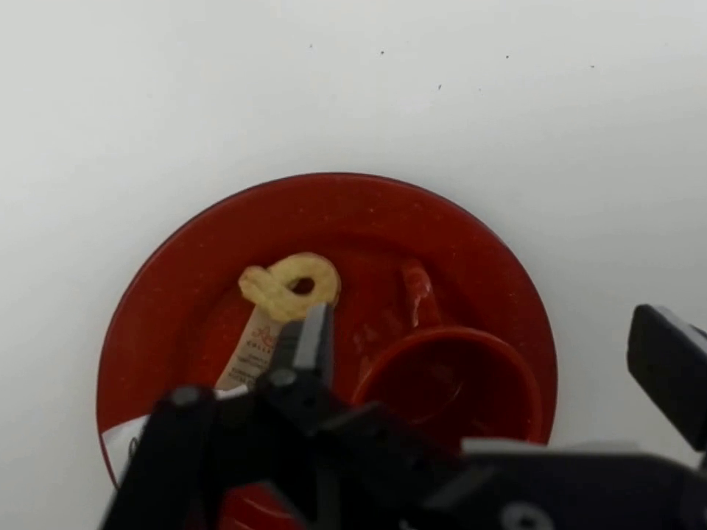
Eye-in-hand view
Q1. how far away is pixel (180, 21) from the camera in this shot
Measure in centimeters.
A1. about 28 centimeters

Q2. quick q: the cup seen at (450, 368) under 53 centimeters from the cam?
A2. yes

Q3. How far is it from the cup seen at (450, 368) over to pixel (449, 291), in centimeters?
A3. about 5 centimeters

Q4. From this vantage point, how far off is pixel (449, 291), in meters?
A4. about 0.31 meters

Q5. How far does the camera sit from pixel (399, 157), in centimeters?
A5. about 30 centimeters

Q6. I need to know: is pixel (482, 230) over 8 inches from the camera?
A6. yes

